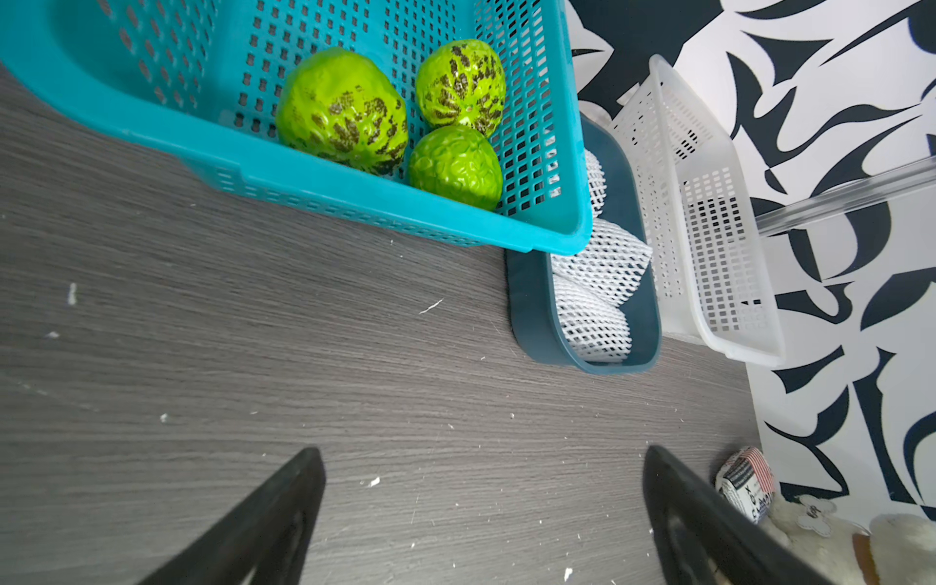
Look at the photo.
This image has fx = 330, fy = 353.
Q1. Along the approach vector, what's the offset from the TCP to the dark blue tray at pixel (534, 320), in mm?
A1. approx. 162 mm

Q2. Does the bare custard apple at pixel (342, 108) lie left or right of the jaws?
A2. left

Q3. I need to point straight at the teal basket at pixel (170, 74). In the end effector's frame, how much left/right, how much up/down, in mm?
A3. 148 mm to the left, then 101 mm up

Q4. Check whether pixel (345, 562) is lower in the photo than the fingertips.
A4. yes

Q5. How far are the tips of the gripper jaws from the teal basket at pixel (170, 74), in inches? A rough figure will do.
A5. approx. 8 in

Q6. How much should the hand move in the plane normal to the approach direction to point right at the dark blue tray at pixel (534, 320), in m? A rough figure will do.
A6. 0.05 m to the right, then 0.06 m down

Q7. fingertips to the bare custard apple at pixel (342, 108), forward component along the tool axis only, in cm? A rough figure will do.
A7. approx. 13 cm

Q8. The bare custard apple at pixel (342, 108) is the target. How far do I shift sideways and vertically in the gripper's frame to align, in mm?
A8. 72 mm to the left, then 87 mm up

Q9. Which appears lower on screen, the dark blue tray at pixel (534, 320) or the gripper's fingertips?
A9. the gripper's fingertips

